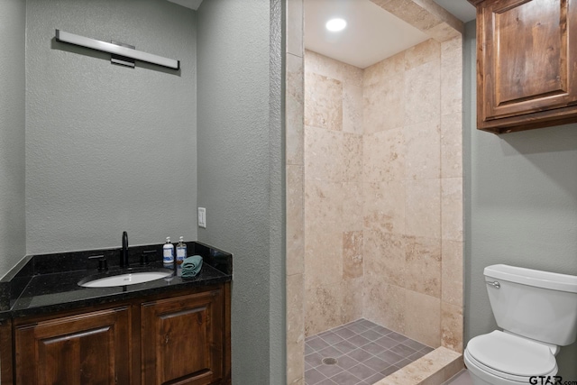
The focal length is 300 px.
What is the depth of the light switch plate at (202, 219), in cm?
213.9
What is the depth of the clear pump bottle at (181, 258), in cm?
203.5
